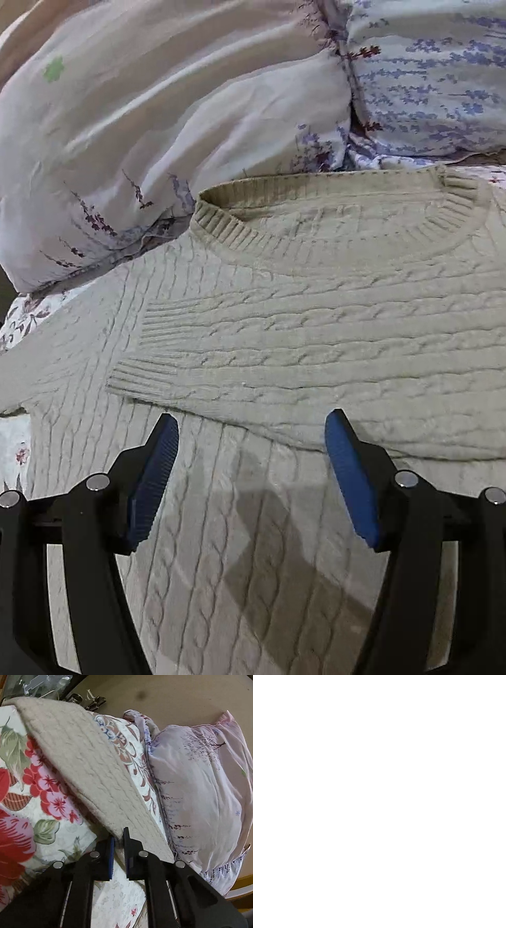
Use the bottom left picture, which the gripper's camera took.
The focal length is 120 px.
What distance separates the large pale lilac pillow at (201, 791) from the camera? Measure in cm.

Around 22.7 centimetres.

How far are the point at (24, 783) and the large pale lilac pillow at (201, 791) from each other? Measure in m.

Around 0.291 metres.

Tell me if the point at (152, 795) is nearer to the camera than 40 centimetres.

Yes.

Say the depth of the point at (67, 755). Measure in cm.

Around 8.7 centimetres.

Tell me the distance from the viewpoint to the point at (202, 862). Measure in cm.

Around 31.0 centimetres.

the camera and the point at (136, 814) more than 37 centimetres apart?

No.

